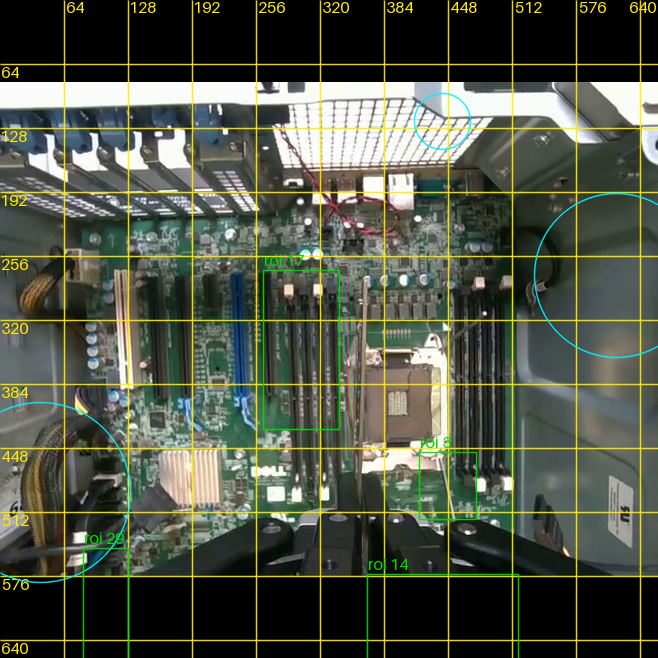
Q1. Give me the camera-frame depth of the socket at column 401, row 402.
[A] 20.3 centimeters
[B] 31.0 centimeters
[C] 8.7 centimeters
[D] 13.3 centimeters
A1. [B] 31.0 centimeters

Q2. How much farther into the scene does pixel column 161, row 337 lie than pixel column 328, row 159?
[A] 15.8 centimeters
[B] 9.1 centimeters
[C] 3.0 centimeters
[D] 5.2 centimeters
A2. [D] 5.2 centimeters

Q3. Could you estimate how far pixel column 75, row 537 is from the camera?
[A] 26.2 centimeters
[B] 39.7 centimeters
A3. [A] 26.2 centimeters

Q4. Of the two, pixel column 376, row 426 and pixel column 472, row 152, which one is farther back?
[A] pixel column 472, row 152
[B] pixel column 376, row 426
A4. [B] pixel column 376, row 426

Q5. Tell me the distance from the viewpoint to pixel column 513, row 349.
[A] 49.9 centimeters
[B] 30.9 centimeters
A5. [B] 30.9 centimeters

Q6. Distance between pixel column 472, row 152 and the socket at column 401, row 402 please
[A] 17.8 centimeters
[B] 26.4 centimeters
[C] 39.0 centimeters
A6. [A] 17.8 centimeters

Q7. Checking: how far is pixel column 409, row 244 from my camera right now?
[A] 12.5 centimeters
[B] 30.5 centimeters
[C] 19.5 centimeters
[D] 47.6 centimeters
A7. [B] 30.5 centimeters

